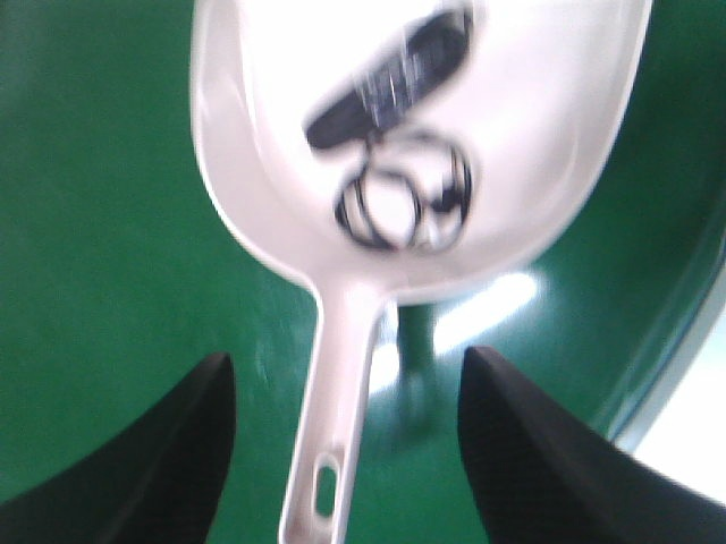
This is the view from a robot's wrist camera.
Measured from the camera, is the dustpan at (509, 147) farther than the spot at pixel (178, 466)?
1. No 2. Yes
Answer: 2
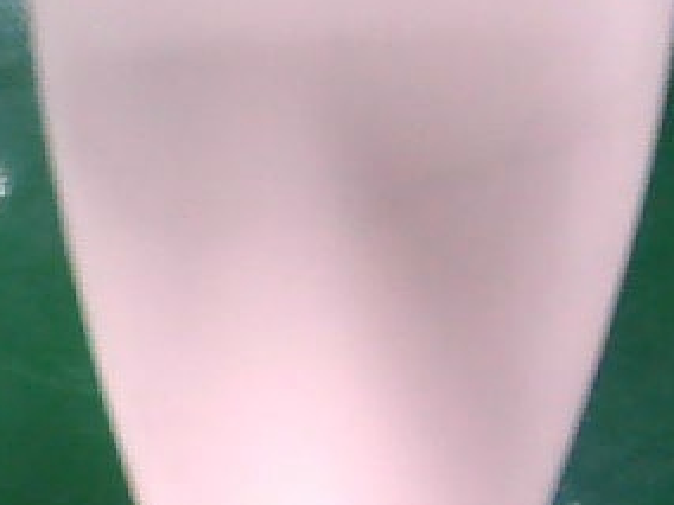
Measured from the camera, is the spot at pixel (164, 36) farther than the spot at pixel (656, 195)?
1. Yes 2. No
Answer: 2
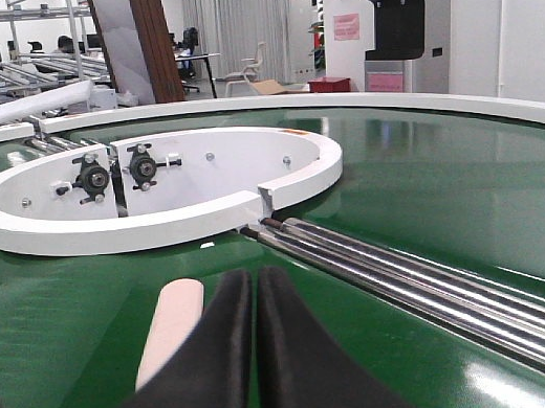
Measured from the camera, is the slim pale pink-beige plastic broom at (170, 334) farther than the spot at pixel (0, 253)?
1. No 2. Yes
Answer: 1
